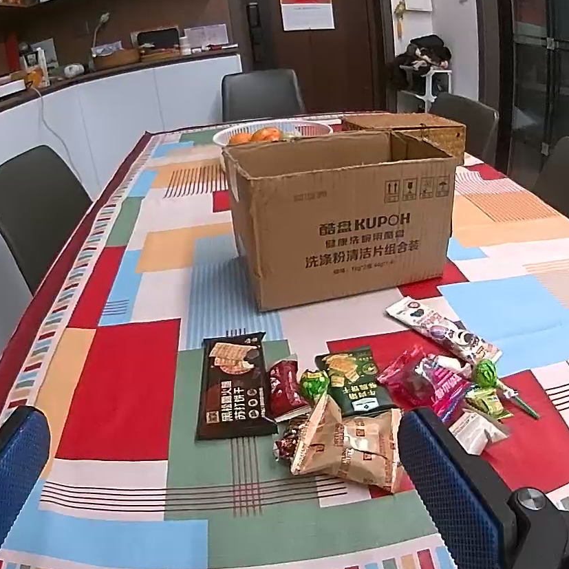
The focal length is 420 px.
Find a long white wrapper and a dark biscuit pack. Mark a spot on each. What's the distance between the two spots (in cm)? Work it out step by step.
Long white wrapper: pixel (444, 329), depth ~ 38.1 cm
Dark biscuit pack: pixel (234, 388), depth ~ 35.5 cm
Offset in the image plane ~ 21.6 cm
Depth offset = 38.1 - 35.5 = 2.6 cm
Straight-line distance = sqrt(offset in the image plane**2 + depth offset**2) = sqrt(21.6**2 + 2.6**2) = 21.8 cm
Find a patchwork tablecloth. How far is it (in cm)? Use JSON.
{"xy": [126, 510], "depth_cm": 27.9}
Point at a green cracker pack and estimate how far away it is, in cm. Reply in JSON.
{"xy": [353, 381], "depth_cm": 34.6}
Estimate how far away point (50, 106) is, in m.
1.701
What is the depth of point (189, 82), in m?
2.062
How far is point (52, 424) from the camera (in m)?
0.357
